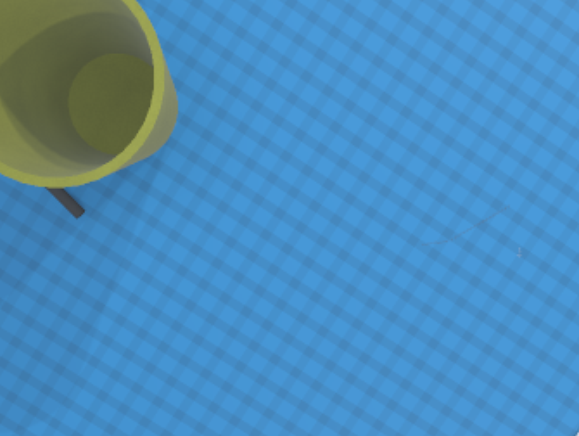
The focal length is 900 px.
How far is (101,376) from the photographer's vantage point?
14.80 inches

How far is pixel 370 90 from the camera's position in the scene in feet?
1.22

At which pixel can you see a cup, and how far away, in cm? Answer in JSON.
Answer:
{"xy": [56, 75], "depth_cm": 35.0}

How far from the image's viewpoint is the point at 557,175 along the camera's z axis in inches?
14.58

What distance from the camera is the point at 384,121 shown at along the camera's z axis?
371mm

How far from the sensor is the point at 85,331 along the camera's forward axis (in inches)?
14.78

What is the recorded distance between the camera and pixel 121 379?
376mm

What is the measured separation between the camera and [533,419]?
0.37 m

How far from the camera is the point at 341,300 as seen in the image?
0.37 metres
